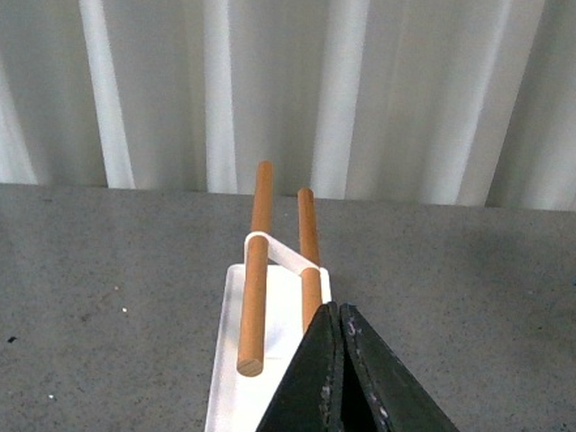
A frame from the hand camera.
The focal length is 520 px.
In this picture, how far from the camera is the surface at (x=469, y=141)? About 26.4 in.
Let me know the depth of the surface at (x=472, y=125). About 25.9 in.
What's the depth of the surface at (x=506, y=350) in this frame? About 19.5 in.
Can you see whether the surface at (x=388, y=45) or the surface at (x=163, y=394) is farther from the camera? The surface at (x=388, y=45).
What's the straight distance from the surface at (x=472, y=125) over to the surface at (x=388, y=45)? About 5.9 in.
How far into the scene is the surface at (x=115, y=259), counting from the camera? About 23.0 in.
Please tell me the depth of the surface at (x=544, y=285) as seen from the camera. About 23.0 in.
